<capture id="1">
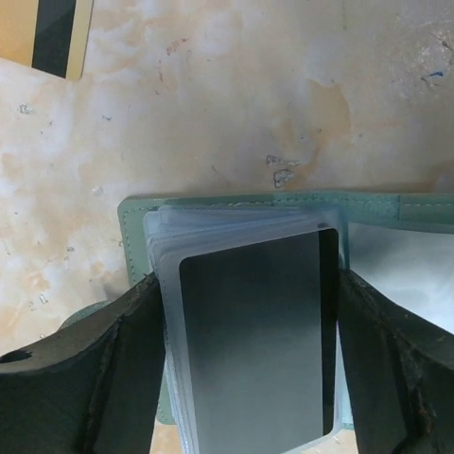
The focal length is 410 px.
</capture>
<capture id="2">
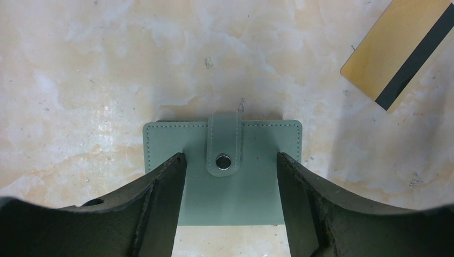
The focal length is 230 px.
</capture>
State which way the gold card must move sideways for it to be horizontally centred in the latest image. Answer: Left.
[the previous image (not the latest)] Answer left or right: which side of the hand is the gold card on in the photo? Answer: Left.
